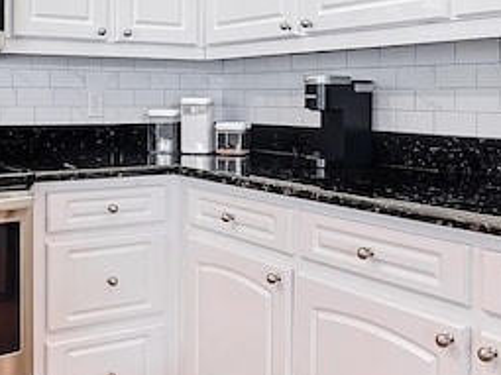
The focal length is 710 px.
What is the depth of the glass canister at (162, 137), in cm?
302.5
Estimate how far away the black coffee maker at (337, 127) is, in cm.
246.5
